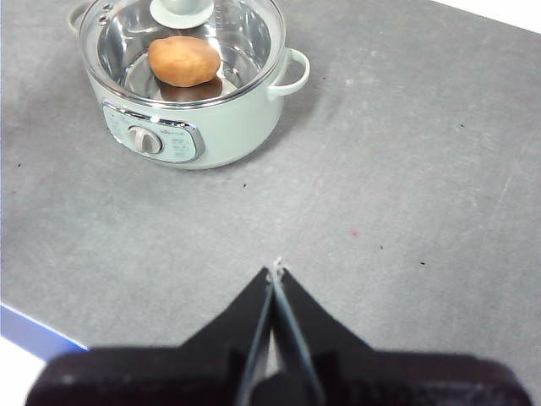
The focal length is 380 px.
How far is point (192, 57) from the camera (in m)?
0.483
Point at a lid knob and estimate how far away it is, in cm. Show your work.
Position in the image: (172, 13)
Edges: (151, 14), (211, 14)
Size in the image = 211 - 151 = 60 px
Physical size ≈ 7.6 cm
Depth = focal length × physical size / size in the image = 380 × 7.6 / 60 = 48.1 cm
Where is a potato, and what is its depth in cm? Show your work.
Position in the image: (183, 61)
Edges: (149, 61), (220, 61)
Size in the image = 220 - 149 = 71 px
Physical size ≈ 9.0 cm
Depth = focal length × physical size / size in the image = 380 × 9.0 / 71 = 48.2 cm
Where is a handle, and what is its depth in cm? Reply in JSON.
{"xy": [276, 90], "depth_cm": 44.5}
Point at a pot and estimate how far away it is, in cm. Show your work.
Position in the image: (204, 126)
Edges: (91, 84), (303, 84)
Size in the image = 303 - 91 = 212 px
Physical size ≈ 24.0 cm
Depth = focal length × physical size / size in the image = 380 × 24.0 / 212 = 43.0 cm
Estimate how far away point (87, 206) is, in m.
0.486
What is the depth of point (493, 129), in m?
0.582
